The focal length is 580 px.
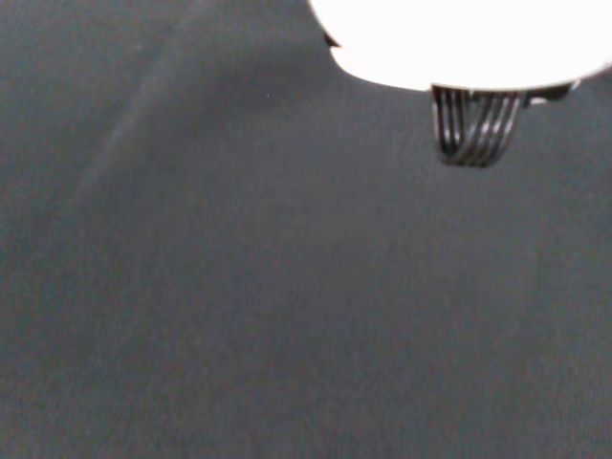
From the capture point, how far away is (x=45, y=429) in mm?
268

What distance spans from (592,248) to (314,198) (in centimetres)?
13.8

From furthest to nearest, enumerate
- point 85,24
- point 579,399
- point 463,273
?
point 85,24, point 463,273, point 579,399

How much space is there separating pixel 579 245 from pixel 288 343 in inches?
5.83

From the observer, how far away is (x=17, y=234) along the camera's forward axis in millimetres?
311

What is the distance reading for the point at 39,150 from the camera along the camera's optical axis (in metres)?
0.332

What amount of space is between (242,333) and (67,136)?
157 mm

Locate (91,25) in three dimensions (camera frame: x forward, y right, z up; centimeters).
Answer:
(36.6, -13.5, 12.8)

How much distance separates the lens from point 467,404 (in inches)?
10.16

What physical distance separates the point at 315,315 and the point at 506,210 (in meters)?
0.110

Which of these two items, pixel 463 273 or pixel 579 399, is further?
pixel 463 273

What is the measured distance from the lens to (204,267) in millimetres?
295

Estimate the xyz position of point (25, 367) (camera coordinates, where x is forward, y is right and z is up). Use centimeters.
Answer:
(28.0, -13.5, -6.5)

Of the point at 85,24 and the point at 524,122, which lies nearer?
the point at 524,122

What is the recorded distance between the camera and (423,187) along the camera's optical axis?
0.304 meters

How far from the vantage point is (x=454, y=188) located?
303 millimetres

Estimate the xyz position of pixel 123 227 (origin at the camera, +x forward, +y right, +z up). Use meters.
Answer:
(0.308, -0.097, 0.002)

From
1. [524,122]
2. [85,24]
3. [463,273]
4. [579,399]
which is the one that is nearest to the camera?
[579,399]

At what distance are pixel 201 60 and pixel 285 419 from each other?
212 mm

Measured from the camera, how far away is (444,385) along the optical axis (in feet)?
0.860

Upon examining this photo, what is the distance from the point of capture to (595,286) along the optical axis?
27.5 centimetres

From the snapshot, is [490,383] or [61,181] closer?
[490,383]

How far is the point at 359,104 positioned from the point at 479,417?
0.175 meters
